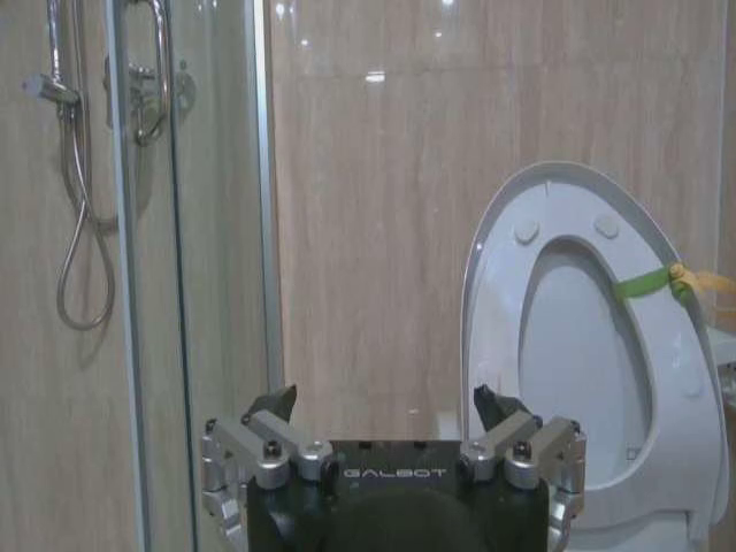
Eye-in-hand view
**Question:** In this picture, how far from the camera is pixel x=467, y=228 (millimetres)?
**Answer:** Somewhere near 896 mm.

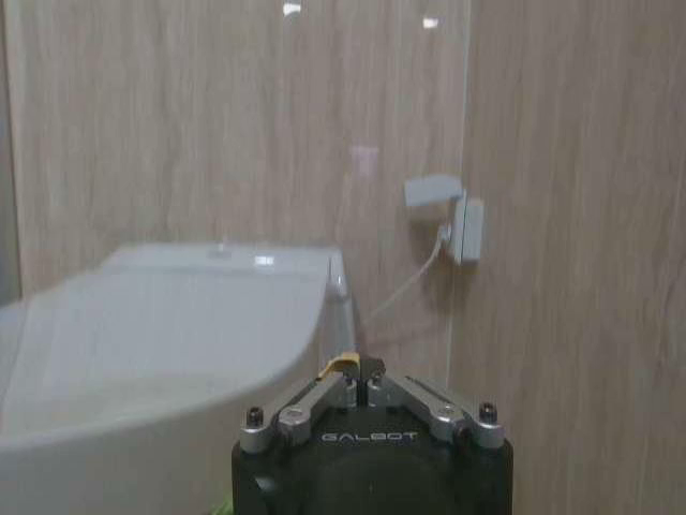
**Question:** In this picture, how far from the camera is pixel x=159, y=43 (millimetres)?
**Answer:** Somewhere near 771 mm.

